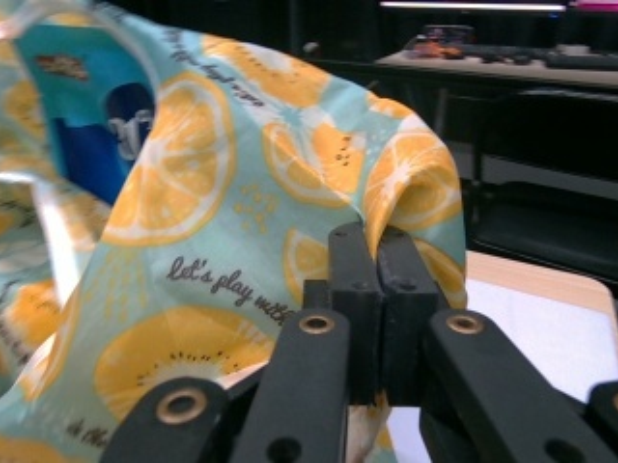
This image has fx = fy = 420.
Q1. How far away from the viewer does the point at x=85, y=299 sit?
A1. I'd estimate 10.6 centimetres.

Q2. Quick one: depth of the point at x=140, y=259?
A2. About 11.1 centimetres from the camera.

Q3. i need the depth for the point at x=431, y=58
A3. It's about 126.4 centimetres away.

